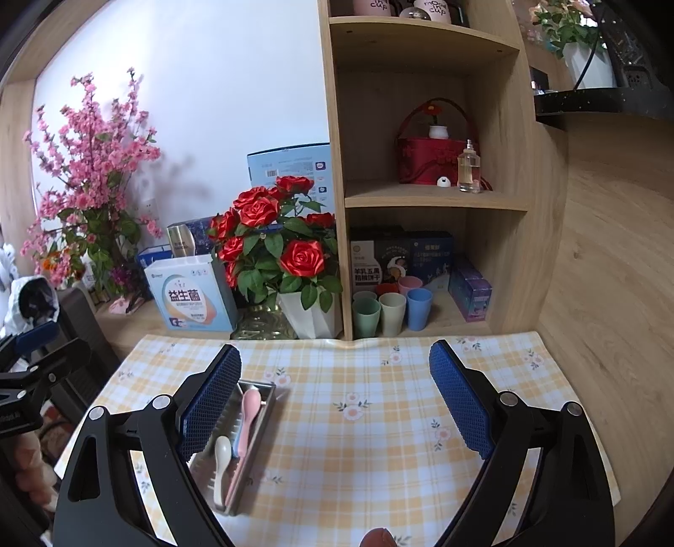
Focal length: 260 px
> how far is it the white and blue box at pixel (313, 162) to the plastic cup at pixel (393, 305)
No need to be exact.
That's roughly 468 millimetres.
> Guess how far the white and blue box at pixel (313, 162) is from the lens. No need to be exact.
Around 707 millimetres.
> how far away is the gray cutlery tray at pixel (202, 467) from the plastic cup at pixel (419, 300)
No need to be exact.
About 655 millimetres apart.
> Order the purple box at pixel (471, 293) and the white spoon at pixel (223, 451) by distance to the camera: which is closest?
The nearer one is the white spoon.
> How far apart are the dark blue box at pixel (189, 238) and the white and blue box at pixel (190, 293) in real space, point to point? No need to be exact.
Close to 182 millimetres.
